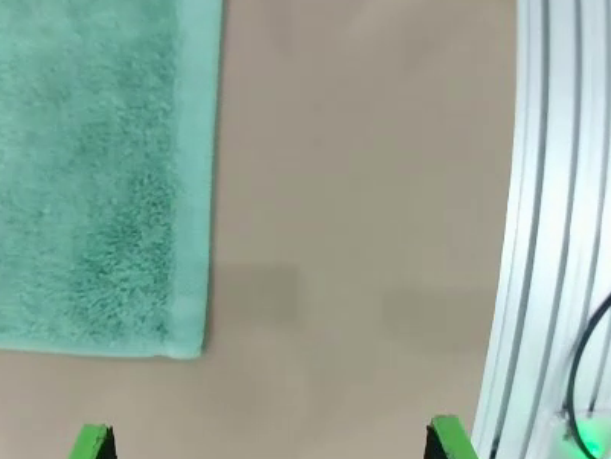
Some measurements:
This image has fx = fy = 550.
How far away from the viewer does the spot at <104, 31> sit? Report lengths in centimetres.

about 23.4 cm

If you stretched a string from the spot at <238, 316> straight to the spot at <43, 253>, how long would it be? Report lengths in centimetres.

about 10.0 cm

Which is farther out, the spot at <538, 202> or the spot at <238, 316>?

the spot at <538, 202>

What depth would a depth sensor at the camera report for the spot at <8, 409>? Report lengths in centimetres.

about 25.7 cm

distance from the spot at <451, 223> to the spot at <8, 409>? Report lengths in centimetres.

about 24.9 cm

